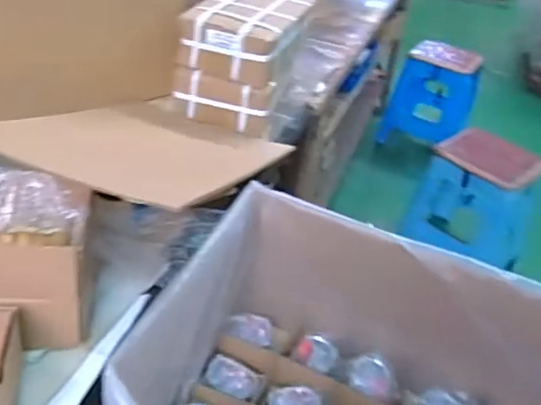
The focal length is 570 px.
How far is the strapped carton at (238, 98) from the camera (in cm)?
132.7
